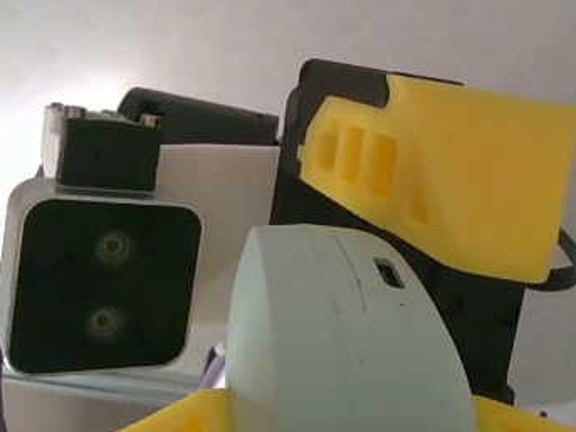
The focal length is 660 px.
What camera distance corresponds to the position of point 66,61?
689 millimetres

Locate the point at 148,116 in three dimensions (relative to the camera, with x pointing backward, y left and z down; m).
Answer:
(-0.165, 0.034, -0.024)

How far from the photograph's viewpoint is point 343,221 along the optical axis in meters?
0.17

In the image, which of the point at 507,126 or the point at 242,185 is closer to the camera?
the point at 507,126

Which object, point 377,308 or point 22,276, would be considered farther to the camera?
point 22,276

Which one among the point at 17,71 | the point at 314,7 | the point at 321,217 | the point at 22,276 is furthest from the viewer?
the point at 17,71

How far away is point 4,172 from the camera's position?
2.458 feet

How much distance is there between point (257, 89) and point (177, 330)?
543 mm

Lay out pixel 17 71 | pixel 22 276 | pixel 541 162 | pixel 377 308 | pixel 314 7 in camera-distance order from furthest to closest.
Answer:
pixel 17 71 > pixel 314 7 > pixel 22 276 > pixel 541 162 > pixel 377 308

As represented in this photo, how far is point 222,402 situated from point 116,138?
0.293 ft

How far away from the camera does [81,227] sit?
0.15 metres

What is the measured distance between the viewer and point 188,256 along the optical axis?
6.34 inches

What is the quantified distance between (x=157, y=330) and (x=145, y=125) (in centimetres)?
4.9

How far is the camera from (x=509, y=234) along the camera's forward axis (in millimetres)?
93

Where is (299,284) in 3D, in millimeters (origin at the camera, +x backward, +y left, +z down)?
(-80, -2, 8)

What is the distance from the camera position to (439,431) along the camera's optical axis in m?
0.07

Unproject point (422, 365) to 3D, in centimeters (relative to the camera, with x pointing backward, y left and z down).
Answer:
(-7.3, -1.5, 1.6)

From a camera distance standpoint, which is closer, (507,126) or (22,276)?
(507,126)

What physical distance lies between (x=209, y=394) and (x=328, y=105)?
0.221 feet

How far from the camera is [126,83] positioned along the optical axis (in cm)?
69.2

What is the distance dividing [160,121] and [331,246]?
8.8cm

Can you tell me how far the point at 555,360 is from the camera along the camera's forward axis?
2.612 ft
